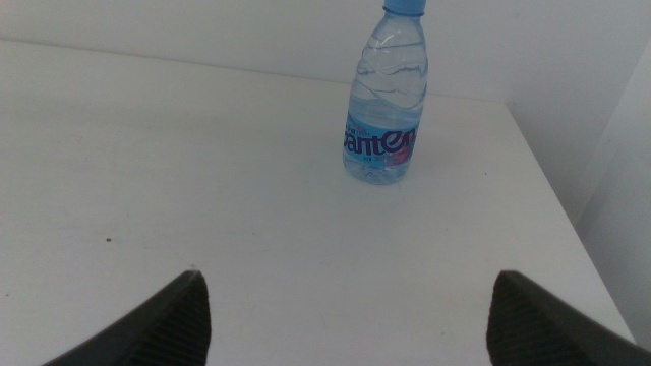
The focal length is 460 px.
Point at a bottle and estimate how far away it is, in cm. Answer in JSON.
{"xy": [390, 84], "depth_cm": 38.2}
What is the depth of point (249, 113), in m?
0.52
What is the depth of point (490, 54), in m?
0.60
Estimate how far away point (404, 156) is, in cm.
41.9
